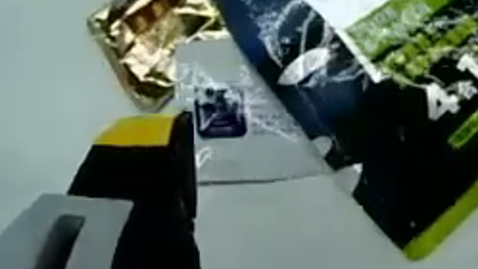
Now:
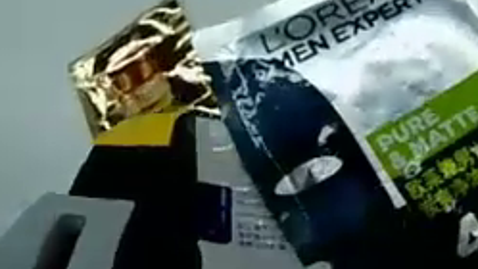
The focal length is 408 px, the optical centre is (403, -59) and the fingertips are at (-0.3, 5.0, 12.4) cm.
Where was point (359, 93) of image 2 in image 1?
out of view
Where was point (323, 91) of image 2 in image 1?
[307, 0]
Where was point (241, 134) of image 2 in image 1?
[246, 41]
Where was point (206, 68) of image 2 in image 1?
out of view
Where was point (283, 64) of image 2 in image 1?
out of view
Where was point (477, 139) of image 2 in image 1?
[430, 26]
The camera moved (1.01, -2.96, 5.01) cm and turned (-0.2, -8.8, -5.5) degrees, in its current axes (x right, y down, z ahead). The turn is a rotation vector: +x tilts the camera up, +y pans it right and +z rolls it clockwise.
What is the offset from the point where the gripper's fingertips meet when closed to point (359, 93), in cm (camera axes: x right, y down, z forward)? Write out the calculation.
In image 1: out of view, so can't triangulate
Depth by eye ≈ 13.7 cm
Right of the camera ≈ -1.5 cm
Down from the camera ≈ 5.4 cm
Offset = (right, down, depth) - fingertips = (-1.5, 5.4, 13.7) - (-0.3, 5.0, 12.4) = (-1.2, 0.4, 1.3) cm
Between the fingers? maybe
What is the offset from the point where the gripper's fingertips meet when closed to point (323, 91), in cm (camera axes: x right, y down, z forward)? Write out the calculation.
In image 1: (307, 0)
Lens distortion: too large to triangulate
Depth by eye ≈ 13.7 cm
Right of the camera ≈ -2.9 cm
Down from the camera ≈ 5.4 cm
Offset = (right, down, depth) - fingertips = (-2.9, 5.4, 13.7) - (-0.3, 5.0, 12.4) = (-2.6, 0.4, 1.3) cm
Between the fingers? maybe
